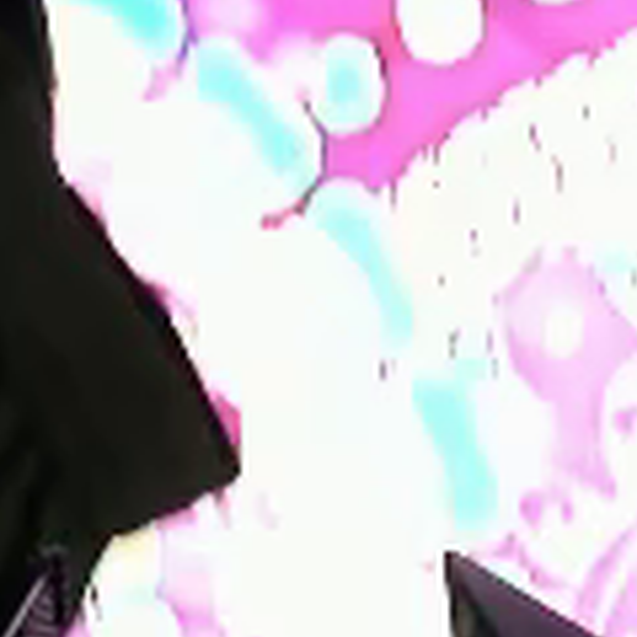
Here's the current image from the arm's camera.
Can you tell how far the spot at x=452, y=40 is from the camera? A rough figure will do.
Roughly 0.34 m
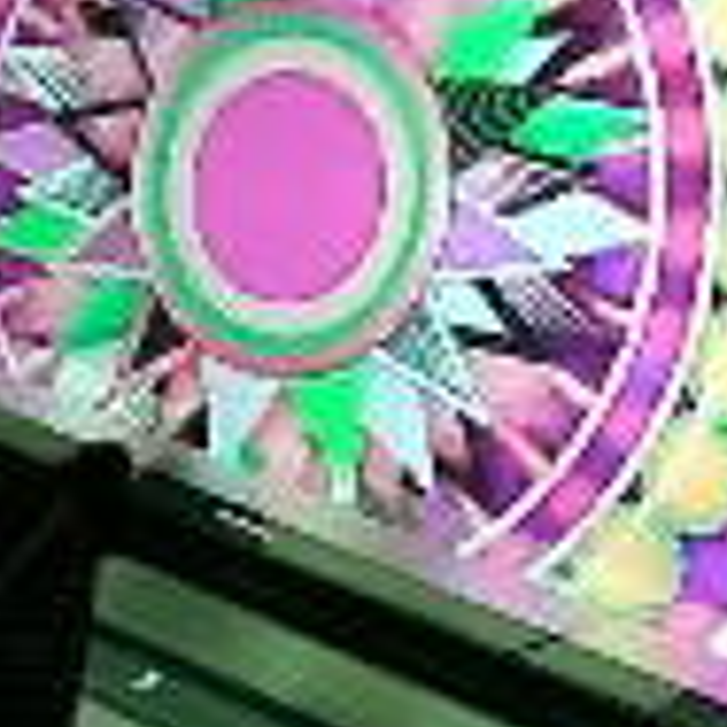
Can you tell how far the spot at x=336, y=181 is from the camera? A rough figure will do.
Roughly 0.59 m
